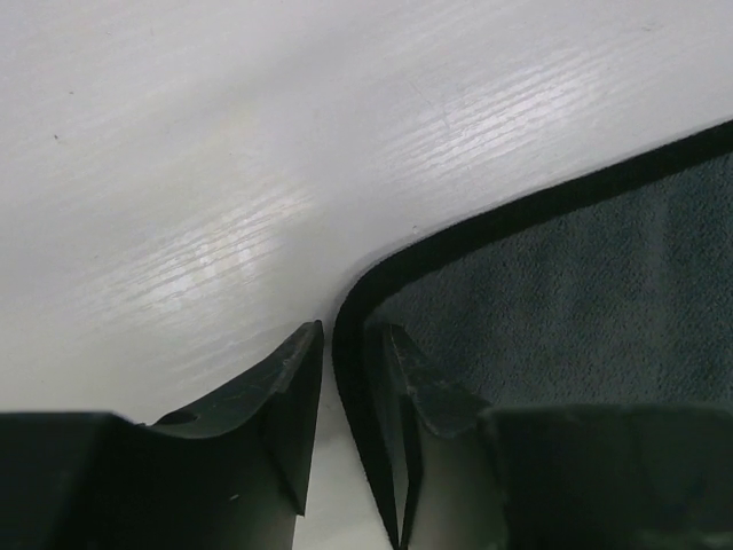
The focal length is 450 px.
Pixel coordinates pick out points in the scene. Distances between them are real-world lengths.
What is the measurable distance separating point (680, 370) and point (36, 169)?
22.2 cm

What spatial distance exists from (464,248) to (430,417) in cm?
8.4

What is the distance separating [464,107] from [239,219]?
7.7 cm

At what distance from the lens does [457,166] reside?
14.0 centimetres

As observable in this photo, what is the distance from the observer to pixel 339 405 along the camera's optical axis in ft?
0.51

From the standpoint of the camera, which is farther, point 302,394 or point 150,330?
point 150,330

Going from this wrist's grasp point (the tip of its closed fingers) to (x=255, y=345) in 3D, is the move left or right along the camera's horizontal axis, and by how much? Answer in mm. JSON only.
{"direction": "left", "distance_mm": 32}

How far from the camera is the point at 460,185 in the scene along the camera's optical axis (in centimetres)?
14.1

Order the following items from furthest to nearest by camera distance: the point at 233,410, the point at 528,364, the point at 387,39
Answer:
the point at 528,364
the point at 387,39
the point at 233,410

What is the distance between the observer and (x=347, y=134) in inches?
5.29

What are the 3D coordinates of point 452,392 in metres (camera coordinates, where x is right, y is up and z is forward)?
(0.016, -0.021, 0.086)

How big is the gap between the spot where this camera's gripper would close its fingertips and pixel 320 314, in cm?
1.2

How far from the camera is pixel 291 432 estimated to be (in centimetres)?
9.3

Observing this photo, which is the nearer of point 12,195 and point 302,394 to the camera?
point 302,394

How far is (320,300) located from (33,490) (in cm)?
11.6

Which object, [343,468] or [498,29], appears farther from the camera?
[343,468]

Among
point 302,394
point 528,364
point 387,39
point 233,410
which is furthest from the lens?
point 528,364

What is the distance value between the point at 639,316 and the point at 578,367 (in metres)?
0.03

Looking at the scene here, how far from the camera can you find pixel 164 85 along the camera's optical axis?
0.13 metres

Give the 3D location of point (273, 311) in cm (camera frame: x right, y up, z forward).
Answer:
(-3.1, -1.0, 14.5)

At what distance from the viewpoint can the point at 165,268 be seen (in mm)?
139

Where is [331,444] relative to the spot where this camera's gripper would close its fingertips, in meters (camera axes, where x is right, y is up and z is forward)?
(-0.008, -0.041, 0.008)

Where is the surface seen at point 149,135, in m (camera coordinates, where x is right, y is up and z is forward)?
(-0.064, 0.042, 0.130)

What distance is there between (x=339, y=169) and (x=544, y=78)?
69 mm

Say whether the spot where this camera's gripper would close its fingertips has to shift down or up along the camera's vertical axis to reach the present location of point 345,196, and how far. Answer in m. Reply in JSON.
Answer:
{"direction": "up", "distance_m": 0.042}

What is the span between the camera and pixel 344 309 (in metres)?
0.15

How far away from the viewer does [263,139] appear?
13.3 cm
